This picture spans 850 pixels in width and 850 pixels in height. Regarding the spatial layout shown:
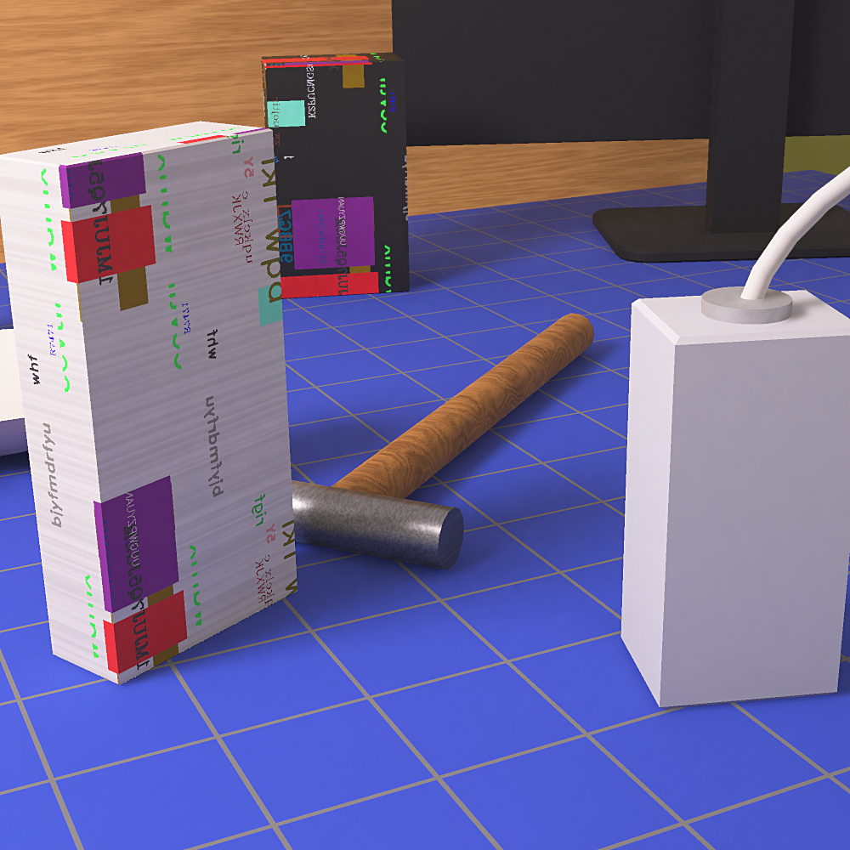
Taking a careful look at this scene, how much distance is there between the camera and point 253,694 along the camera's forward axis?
51.3 centimetres

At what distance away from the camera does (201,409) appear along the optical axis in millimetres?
524

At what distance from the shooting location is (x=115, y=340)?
486 mm

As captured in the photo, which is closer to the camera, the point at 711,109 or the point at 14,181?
the point at 14,181

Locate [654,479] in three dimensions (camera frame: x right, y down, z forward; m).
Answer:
(0.077, 0.019, 0.485)

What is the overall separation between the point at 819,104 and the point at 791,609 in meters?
0.761

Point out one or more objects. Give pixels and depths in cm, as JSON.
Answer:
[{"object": "box", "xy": [152, 386], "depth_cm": 50.3}]

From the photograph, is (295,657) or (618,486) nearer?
(295,657)

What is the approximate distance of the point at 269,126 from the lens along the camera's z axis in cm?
98.6

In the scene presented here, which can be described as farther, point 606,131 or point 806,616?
point 606,131

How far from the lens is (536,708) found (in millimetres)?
501

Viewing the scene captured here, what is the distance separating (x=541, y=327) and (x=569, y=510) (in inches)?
11.95

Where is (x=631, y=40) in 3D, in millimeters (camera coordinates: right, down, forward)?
(162, -302, 1129)

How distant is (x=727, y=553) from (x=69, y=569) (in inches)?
9.17

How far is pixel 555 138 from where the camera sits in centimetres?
115.3

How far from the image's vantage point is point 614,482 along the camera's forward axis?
0.694 meters

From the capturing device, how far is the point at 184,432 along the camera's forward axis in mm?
520

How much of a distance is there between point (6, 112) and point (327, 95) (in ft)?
1.276
